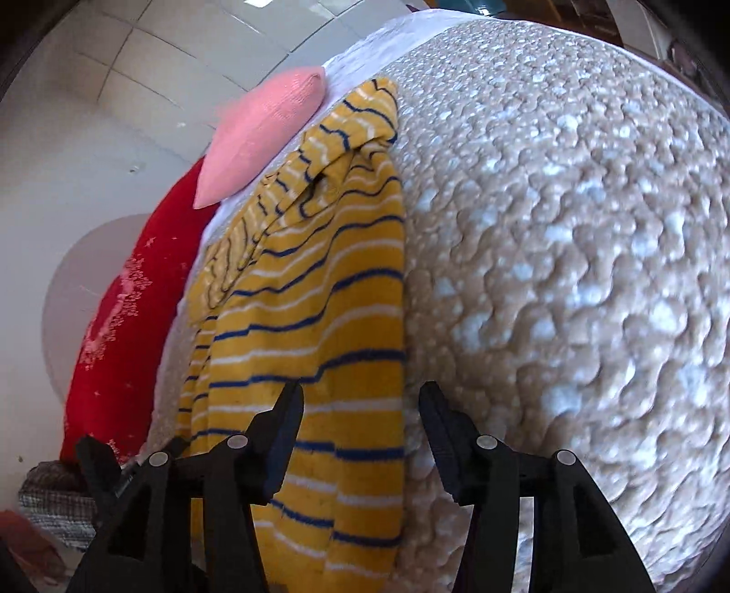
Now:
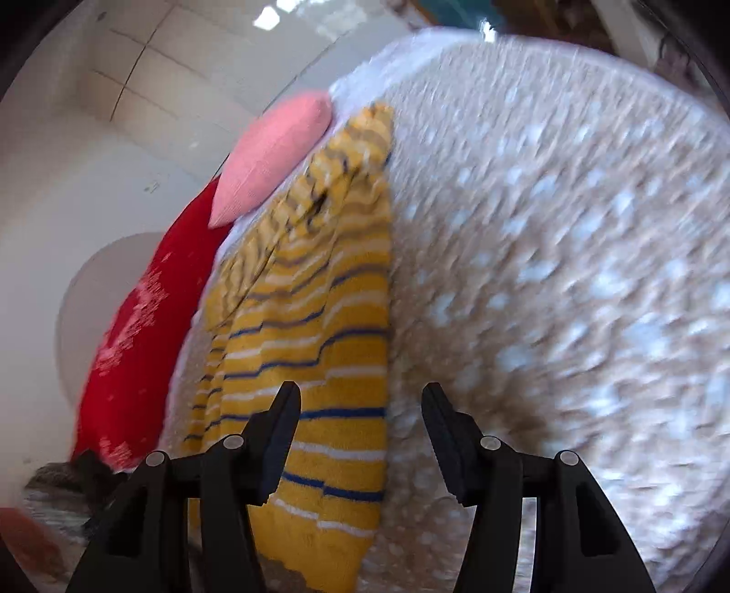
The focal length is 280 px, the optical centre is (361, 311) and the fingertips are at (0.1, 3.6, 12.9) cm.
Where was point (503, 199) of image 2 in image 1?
[542, 198]
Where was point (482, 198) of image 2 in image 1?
[516, 195]
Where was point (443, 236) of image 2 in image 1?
[470, 237]
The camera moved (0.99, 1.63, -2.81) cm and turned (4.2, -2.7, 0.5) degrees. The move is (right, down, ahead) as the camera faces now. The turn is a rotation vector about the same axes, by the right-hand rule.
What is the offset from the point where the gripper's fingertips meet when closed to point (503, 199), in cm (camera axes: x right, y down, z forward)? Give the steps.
Same point in image 1: (542, 198)
Lens distortion: too large to triangulate
Estimated depth ≈ 12.7 cm
Right of the camera ≈ 7.6 cm
Down from the camera ≈ -6.0 cm
Offset = (right, down, depth) - fingertips = (7.6, -6.0, 12.7) - (0.1, 3.6, 12.9) = (7.5, -9.6, -0.2) cm
Is that point where the fingertips would close? no
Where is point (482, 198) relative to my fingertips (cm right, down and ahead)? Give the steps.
Same point in image 1: (516, 195)
Lens distortion: too large to triangulate
Estimated depth ≈ 13.8 cm
Right of the camera ≈ 6.8 cm
Down from the camera ≈ -6.3 cm
Offset = (right, down, depth) - fingertips = (6.8, -6.3, 13.8) - (0.1, 3.6, 12.9) = (6.7, -9.9, 0.9) cm
Is that point where the fingertips would close? no
